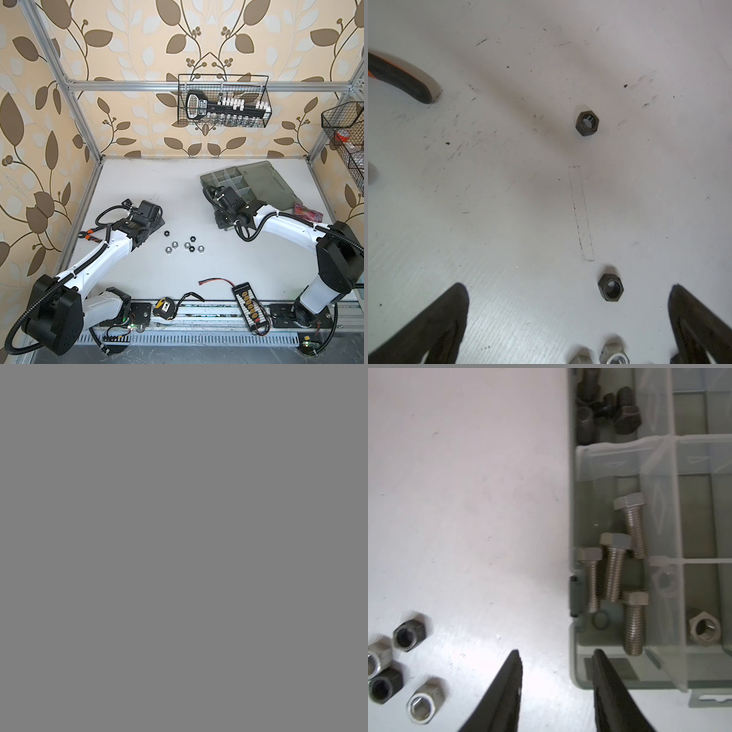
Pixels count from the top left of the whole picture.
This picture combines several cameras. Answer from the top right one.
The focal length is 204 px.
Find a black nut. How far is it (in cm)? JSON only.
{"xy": [610, 287], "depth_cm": 19.7}
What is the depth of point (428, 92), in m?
0.169
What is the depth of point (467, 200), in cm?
17.9
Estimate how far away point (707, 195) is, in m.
0.243
